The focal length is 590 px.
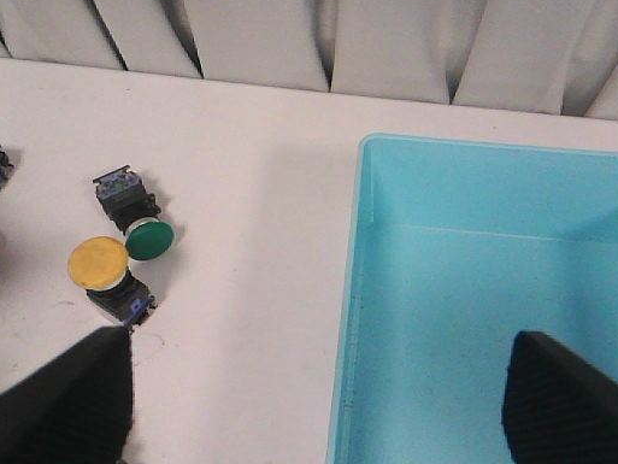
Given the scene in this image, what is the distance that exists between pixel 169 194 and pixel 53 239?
0.323 feet

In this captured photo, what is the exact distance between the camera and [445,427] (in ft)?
1.322

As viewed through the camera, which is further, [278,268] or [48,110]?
[48,110]

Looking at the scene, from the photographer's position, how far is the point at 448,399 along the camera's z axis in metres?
0.413

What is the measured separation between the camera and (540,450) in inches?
4.02

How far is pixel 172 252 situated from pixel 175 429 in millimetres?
141

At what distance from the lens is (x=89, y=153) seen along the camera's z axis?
1.772 feet

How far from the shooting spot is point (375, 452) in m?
0.394

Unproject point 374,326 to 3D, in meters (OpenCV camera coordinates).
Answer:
(0.049, 0.070, 0.442)

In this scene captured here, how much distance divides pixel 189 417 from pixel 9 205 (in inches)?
9.73

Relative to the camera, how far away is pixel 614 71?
1.671 feet

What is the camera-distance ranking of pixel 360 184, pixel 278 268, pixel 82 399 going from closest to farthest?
pixel 82 399 < pixel 360 184 < pixel 278 268

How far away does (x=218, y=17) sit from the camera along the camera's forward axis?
0.508 m

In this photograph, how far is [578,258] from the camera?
46.8cm

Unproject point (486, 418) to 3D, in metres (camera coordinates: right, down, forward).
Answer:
(0.121, 0.127, 0.406)

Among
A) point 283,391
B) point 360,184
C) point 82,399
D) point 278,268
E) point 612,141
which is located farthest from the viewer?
point 612,141

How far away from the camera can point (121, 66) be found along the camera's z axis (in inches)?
23.53

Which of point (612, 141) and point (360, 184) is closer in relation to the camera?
point (360, 184)

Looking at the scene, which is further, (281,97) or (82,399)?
(281,97)

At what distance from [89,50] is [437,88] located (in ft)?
1.105

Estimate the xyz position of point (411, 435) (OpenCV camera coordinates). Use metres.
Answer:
(0.069, 0.137, 0.400)

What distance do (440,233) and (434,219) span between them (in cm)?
1.4

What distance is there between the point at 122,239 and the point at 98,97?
167mm
